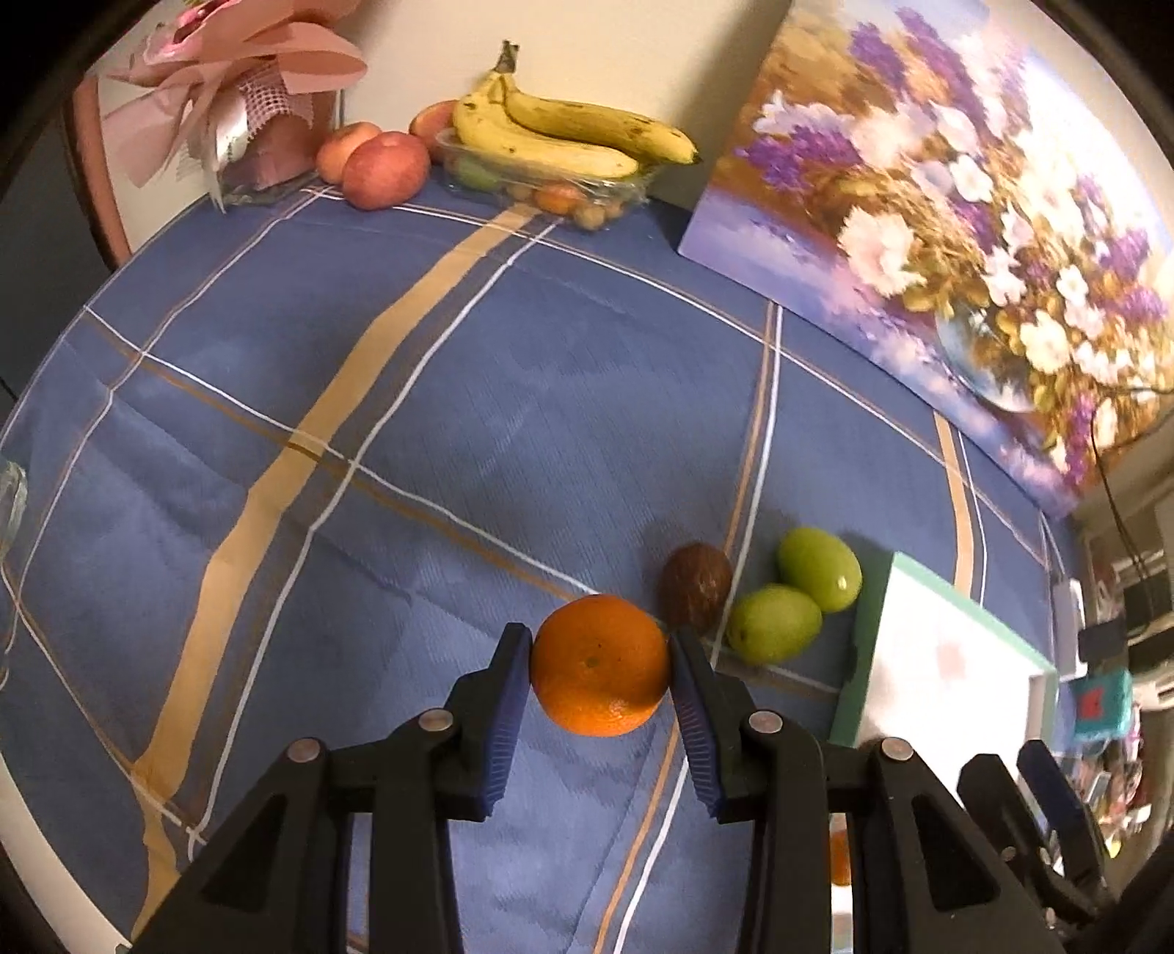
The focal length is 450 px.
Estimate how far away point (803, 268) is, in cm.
30.0
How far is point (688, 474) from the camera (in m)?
0.24
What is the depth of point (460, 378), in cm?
22.8
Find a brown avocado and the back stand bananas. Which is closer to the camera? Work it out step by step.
Brown avocado: pixel (698, 588), depth ≈ 18.7 cm
Back stand bananas: pixel (573, 133), depth ≈ 26.8 cm
Compare the depths: 18.7 < 26.8
Answer: brown avocado
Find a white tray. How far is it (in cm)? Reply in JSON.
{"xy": [947, 654], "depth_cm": 23.4}
